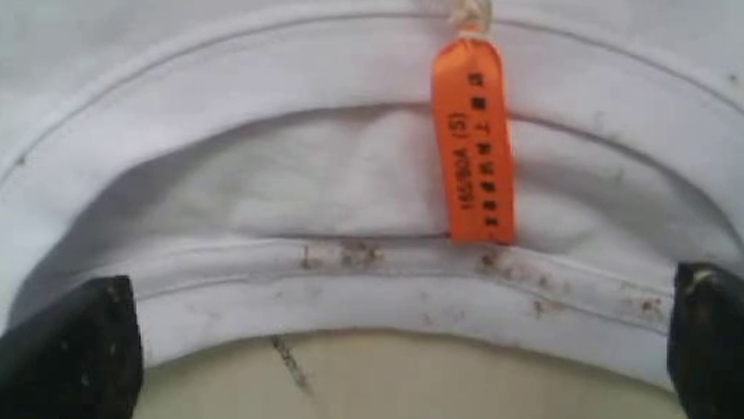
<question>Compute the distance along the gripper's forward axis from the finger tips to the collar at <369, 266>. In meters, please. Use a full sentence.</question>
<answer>Projected onto the approach axis, the distance from the fingertips to the collar at <369, 266> comes to 0.035 meters.</answer>
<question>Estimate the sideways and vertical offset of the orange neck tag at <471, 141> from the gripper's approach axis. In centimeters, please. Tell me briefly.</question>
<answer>You'd move 1.4 centimeters to the right and 2.4 centimeters up.</answer>
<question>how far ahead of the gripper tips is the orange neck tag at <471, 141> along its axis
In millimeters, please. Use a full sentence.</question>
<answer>Only counting the approach direction, the orange neck tag at <471, 141> is forward of the fingertip plane by 25 millimeters.</answer>
